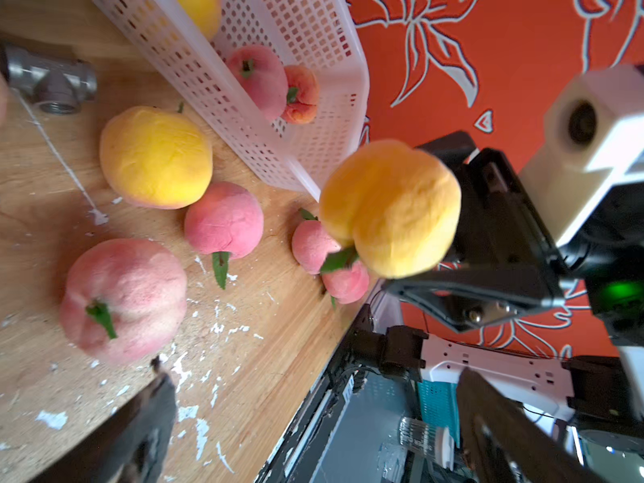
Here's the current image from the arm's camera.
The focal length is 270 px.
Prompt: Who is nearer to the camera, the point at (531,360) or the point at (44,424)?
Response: That's the point at (44,424).

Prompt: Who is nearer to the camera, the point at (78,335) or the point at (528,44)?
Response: That's the point at (78,335).

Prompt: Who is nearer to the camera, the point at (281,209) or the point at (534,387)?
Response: That's the point at (281,209).

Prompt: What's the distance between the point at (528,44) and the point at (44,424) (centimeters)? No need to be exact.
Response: 64 cm

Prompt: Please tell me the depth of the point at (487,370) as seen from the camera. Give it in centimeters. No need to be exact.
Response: I'd estimate 40 cm.

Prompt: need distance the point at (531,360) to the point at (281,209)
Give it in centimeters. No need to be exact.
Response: Roughly 39 cm in a straight line.

